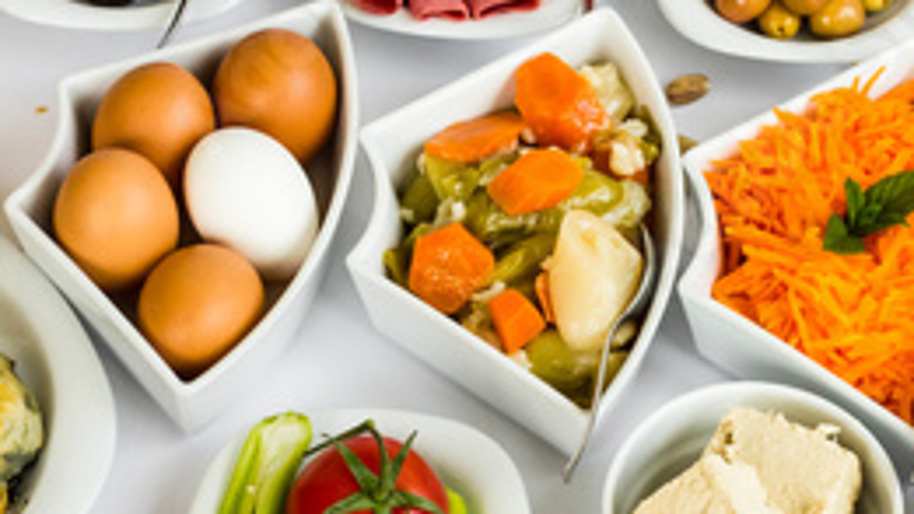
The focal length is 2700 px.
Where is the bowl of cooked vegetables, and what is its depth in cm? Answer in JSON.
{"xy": [527, 225], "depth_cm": 102.8}
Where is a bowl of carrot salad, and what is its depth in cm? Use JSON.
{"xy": [852, 243], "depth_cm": 100.8}
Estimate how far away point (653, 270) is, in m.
1.022
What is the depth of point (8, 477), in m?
0.979
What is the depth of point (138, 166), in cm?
100.6
